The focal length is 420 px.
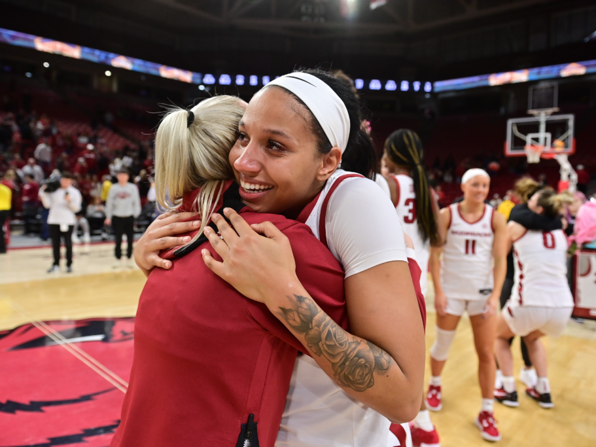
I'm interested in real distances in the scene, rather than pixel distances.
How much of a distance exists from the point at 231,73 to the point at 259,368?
2475 centimetres

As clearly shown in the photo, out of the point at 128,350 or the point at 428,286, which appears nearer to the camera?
the point at 128,350

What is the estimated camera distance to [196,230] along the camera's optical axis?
3.61 ft

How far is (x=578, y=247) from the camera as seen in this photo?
18.1 feet

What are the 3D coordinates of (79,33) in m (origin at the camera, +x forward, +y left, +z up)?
(20.11, 10.41, 9.03)

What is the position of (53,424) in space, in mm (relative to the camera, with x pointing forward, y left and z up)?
(2627, 1519, -1250)

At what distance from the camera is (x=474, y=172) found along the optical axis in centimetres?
331

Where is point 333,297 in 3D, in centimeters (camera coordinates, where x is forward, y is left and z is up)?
(93, -8, -16)

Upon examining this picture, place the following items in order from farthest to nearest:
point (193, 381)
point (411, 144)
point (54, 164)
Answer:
point (54, 164), point (411, 144), point (193, 381)

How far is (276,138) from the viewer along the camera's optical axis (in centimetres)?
103

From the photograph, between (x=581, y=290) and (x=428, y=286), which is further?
(x=428, y=286)

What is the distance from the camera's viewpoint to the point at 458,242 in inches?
129

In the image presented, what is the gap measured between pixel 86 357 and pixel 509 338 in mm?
3575

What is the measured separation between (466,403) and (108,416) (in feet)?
8.56

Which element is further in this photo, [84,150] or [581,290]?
[84,150]

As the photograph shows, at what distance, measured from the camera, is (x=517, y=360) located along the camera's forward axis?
4.26 meters

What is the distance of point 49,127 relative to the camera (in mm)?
16481

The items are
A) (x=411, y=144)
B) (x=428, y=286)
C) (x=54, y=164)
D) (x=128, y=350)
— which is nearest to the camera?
(x=411, y=144)

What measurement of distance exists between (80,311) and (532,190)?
501 cm

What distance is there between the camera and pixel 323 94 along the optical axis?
107 cm

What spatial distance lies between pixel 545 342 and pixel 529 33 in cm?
2255

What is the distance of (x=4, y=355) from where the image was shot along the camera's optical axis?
3582 mm

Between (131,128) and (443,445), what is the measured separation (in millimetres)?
22394
